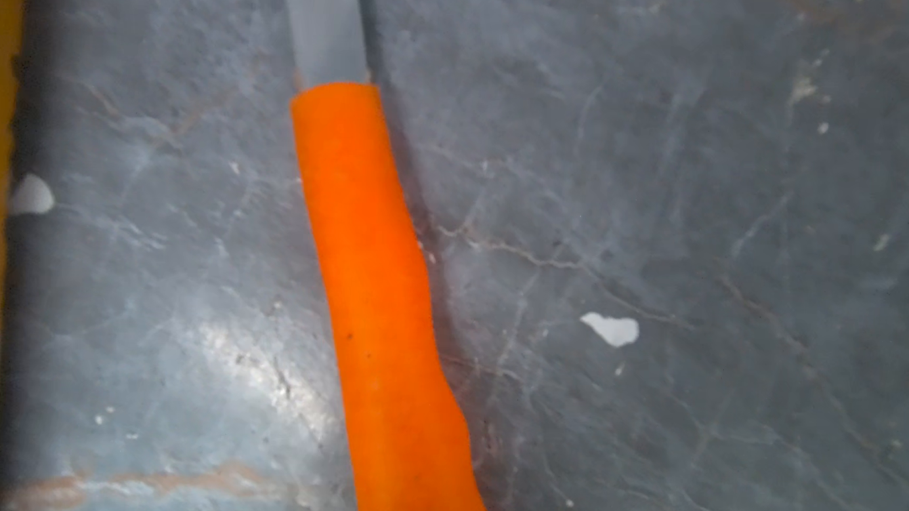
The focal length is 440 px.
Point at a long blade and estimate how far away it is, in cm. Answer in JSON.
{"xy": [339, 54], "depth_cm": 8.1}
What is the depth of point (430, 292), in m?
0.088
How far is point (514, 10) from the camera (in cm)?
8.0
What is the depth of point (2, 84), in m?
0.074
